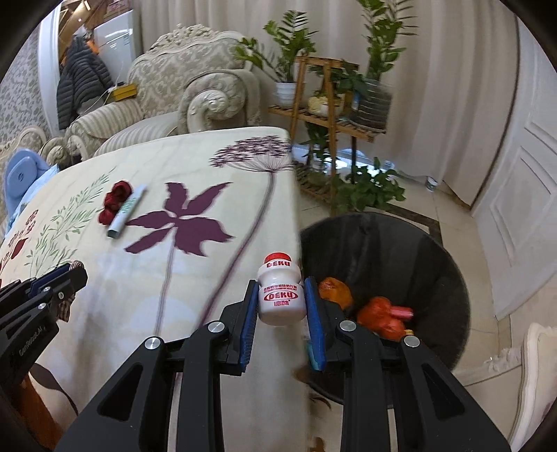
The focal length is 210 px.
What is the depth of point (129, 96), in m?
1.10
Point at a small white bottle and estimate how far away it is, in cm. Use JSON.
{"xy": [281, 296], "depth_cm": 10.3}
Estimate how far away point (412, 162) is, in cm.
127.4
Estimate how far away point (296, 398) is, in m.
0.10
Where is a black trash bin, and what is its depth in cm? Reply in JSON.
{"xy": [435, 257], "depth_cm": 26.1}
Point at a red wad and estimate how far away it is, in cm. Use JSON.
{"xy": [115, 202], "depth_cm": 20.3}
